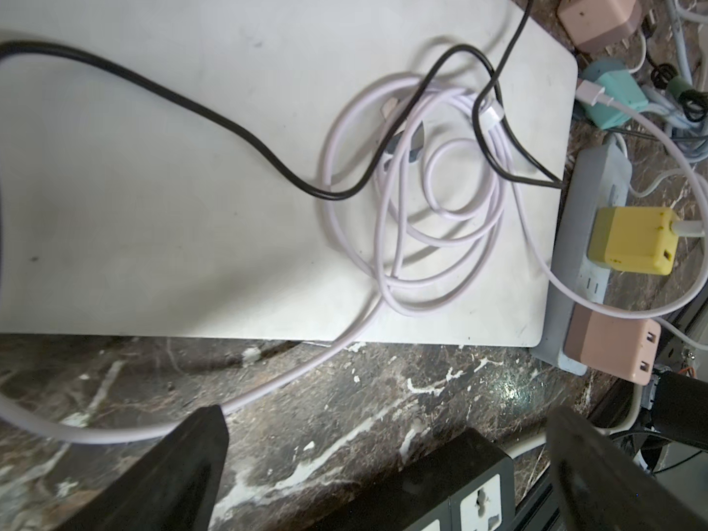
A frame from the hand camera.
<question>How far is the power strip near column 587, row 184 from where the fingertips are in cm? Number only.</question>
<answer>25.9</answer>
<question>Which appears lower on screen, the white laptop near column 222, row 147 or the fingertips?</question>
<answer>the fingertips</answer>
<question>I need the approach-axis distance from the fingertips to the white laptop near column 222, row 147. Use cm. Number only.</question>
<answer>7.2</answer>
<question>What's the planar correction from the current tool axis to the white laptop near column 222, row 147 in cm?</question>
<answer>left: 6.5 / up: 5.8</answer>
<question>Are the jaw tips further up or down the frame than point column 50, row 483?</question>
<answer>up</answer>
